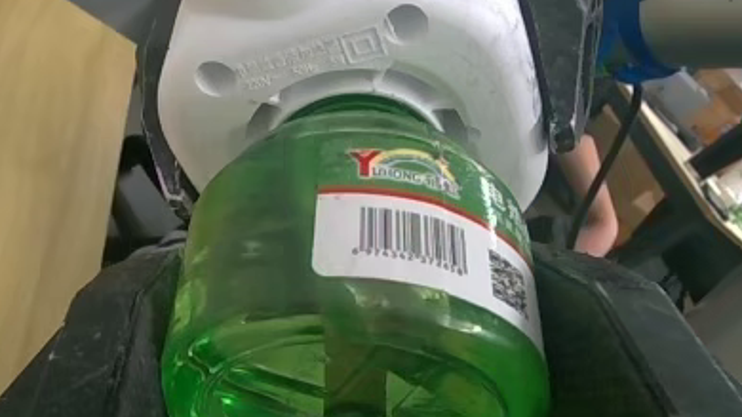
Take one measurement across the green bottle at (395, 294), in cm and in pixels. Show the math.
Physical span ≈ 3.7 cm
Edge pixels: (177, 294), (533, 294)
Span in pixels = 533 - 177 = 356 px
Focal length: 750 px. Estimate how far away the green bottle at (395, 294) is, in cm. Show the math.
Depth = focal length * physical span / span in pixels = 750 * 3.7 / 356 = 7.8 cm
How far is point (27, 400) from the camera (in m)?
0.066
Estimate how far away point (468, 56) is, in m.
0.095
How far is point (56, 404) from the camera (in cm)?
6.5
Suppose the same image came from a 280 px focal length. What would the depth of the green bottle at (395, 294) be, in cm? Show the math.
Depth = focal length * physical span / span in pixels = 280 * 3.7 / 356 = 2.9 cm
